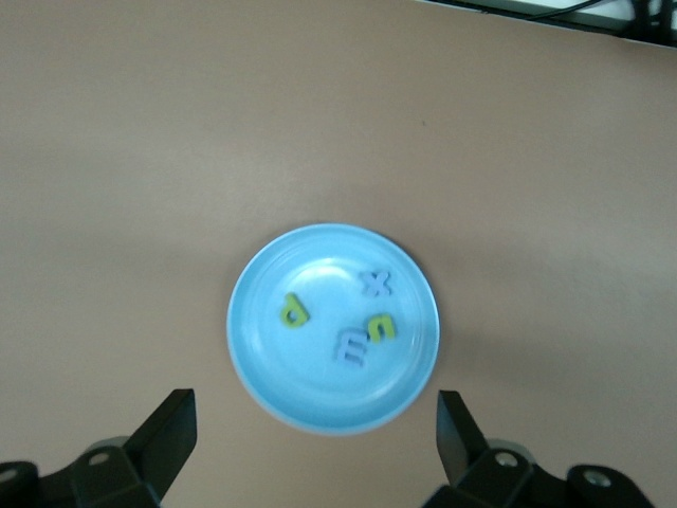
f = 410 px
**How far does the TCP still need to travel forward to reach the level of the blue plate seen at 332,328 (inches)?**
about 9.4 inches

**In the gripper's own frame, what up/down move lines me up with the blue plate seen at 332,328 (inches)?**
1.1 inches down

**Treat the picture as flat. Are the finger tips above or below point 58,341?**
below

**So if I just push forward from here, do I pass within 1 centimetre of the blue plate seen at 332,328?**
no

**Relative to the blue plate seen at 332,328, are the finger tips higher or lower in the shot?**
lower

